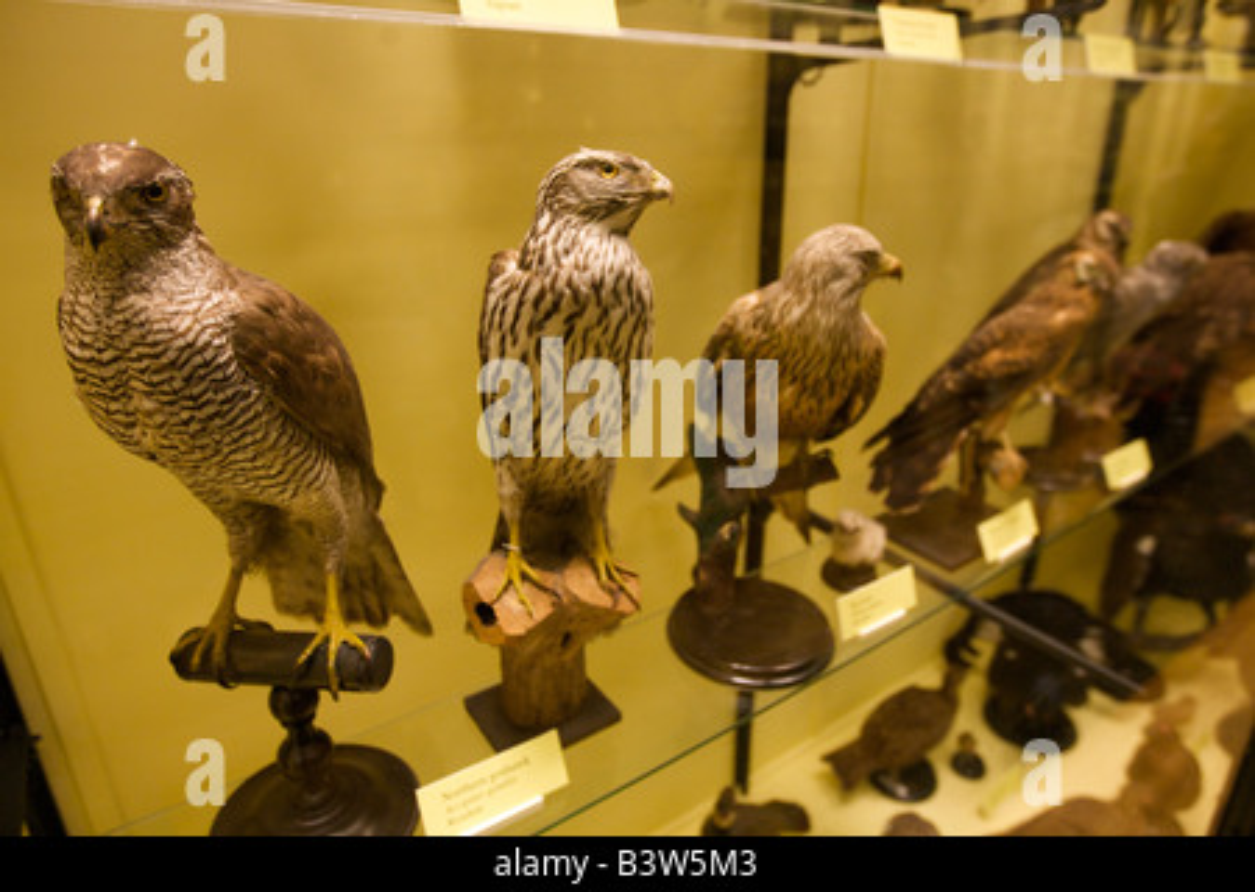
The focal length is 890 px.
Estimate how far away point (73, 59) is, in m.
0.819
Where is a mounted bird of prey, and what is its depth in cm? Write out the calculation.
Pixel: (227, 394)
Opposite edges: (71, 154), (361, 645)
Size in pixels = √((361 - 71)² + (645 - 154)²) = 570 px
True size ≈ 47.2 cm
Depth = focal length × true size / size in pixels = 890 × 47.2 / 570 = 73.7 cm
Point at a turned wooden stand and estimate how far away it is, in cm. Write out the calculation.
Pixel: (542, 650)
Opposite edges: (534, 734), (553, 564)
Size in pixels = √((553 - 534)² + (734 - 564)²) = 171 px
True size ≈ 19.0 cm
Depth = focal length × true size / size in pixels = 890 × 19.0 / 171 = 98.9 cm
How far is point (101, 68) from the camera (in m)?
0.828
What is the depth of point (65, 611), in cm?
97.0
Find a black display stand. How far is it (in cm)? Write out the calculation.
Pixel: (308, 748)
Opposite edges: (244, 631), (363, 834)
Size in pixels = √((363 - 244)² + (834 - 631)²) = 235 px
True size ≈ 25.4 cm
Depth = focal length × true size / size in pixels = 890 × 25.4 / 235 = 96.2 cm
